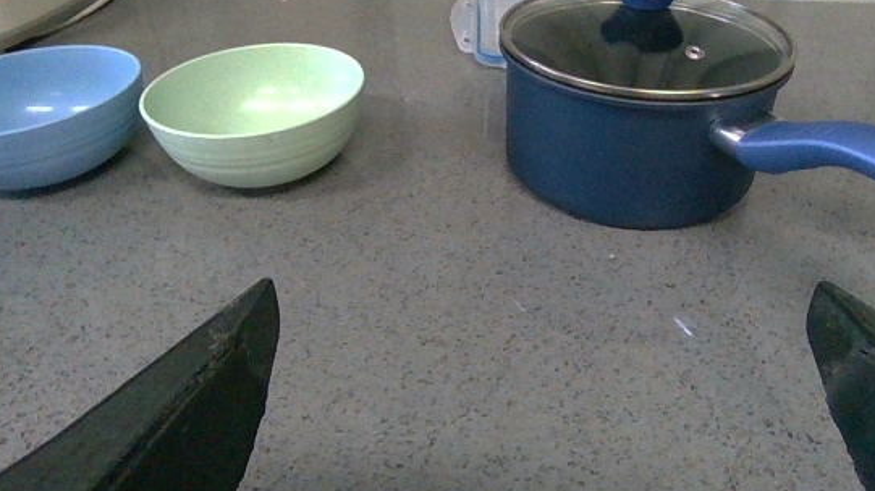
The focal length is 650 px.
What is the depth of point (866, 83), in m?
0.538
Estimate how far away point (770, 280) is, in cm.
32.8
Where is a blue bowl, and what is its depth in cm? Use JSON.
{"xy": [83, 121], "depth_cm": 37.2}
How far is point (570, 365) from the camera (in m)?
0.281
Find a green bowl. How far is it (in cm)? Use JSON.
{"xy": [248, 117], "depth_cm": 44.7}
